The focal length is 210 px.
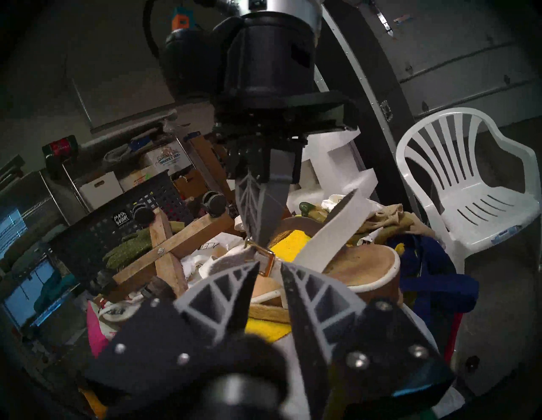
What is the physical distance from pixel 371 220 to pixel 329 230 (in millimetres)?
184

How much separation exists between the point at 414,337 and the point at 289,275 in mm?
65

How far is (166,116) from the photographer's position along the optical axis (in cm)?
224.4

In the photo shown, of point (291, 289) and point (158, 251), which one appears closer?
point (291, 289)

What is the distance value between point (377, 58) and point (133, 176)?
7.474 ft

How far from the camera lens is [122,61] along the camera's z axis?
2.096 m

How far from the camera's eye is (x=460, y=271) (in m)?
0.624

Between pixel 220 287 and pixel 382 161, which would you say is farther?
pixel 382 161

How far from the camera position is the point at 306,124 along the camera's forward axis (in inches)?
5.06

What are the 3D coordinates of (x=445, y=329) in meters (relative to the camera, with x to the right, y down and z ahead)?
(0.215, 0.149, 0.204)

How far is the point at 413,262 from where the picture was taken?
0.785 ft

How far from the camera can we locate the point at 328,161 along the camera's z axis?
0.867 m

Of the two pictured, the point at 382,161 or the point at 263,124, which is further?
the point at 382,161

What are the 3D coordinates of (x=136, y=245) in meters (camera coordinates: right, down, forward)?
(-0.338, 0.096, 0.494)

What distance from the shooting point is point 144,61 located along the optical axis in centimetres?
232.0

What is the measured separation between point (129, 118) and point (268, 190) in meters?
2.884

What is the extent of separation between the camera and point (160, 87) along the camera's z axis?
253.8 centimetres

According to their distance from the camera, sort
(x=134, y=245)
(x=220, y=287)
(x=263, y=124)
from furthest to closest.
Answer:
(x=134, y=245) > (x=263, y=124) > (x=220, y=287)

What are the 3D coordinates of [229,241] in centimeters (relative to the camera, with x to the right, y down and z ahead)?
(-10.7, 9.2, 55.4)

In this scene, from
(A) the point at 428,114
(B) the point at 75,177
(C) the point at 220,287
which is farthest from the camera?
(A) the point at 428,114

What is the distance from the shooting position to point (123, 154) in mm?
1890

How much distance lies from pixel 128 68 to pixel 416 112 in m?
3.728

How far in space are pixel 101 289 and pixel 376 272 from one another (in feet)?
1.526
